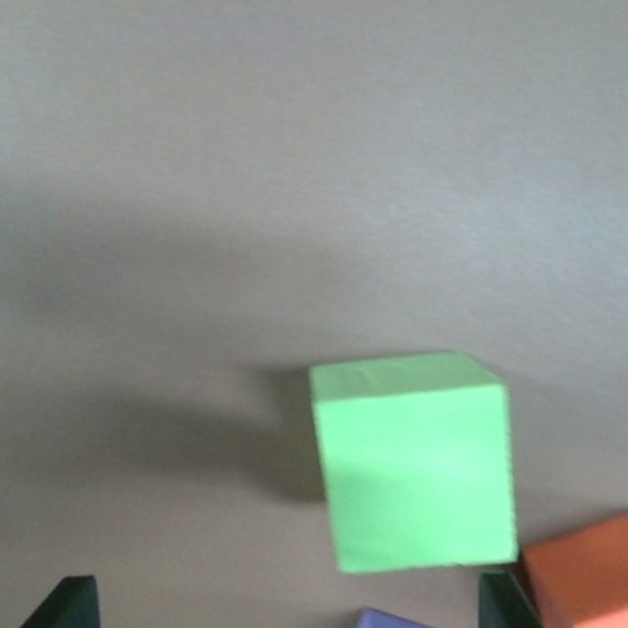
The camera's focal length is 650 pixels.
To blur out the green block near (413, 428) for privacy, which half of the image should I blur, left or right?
right

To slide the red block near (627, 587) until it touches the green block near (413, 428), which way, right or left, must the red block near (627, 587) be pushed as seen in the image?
left

